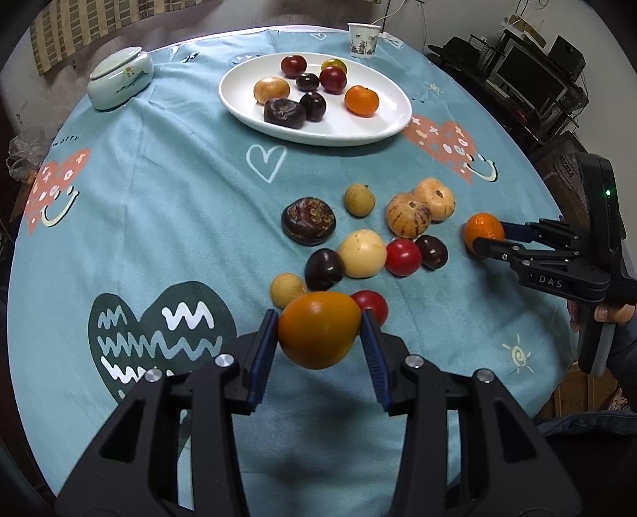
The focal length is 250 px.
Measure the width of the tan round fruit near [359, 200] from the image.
Around 2.6 centimetres across.
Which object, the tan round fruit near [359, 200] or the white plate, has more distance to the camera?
It would be the white plate.
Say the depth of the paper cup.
Depth: 37.5 centimetres.
